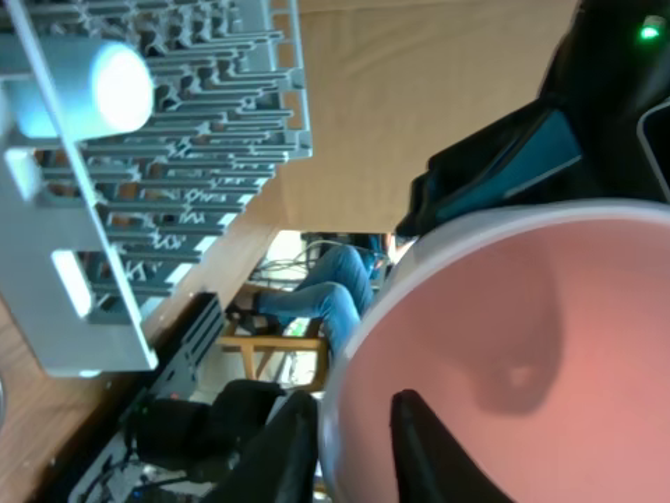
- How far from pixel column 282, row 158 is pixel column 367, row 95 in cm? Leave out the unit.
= 25.4
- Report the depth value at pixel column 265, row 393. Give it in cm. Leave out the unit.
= 42.6
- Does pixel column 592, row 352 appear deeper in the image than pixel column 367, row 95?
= no
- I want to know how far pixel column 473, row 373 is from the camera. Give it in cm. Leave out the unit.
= 13.6
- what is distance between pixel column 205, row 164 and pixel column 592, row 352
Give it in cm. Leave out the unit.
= 45.5
